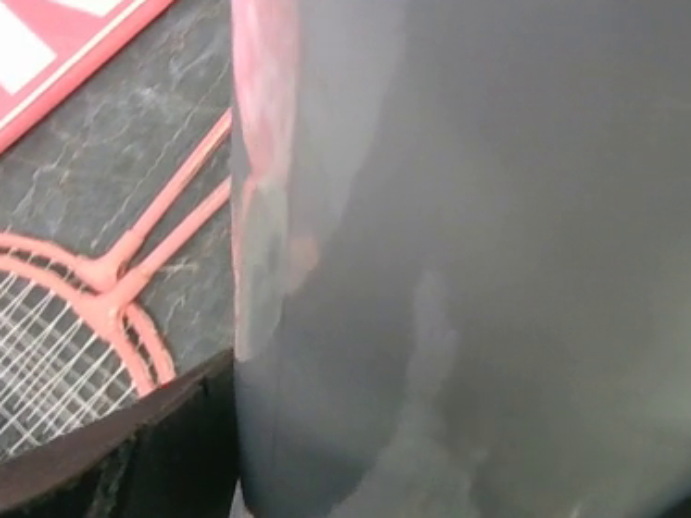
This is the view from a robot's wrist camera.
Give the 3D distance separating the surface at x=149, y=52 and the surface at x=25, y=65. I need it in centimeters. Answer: About 5.6 centimeters.
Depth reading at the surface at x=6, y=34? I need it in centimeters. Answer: About 36.7 centimeters.
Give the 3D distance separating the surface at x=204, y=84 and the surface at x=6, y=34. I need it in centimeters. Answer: About 9.4 centimeters.
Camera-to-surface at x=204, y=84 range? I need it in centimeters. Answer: About 36.5 centimeters.
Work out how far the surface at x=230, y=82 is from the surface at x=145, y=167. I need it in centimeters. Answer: About 5.8 centimeters.
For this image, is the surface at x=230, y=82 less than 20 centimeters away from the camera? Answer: Nope.
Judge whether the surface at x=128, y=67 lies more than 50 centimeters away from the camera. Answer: Nope.
